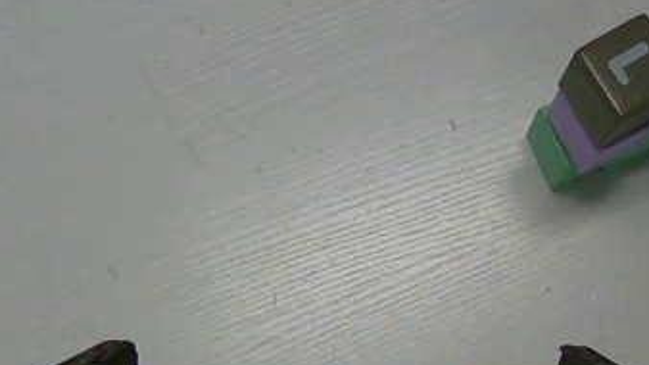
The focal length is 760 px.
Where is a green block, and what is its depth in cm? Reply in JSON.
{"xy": [557, 164], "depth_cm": 31.5}
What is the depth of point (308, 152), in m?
0.34
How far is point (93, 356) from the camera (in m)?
0.13
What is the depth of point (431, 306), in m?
0.33
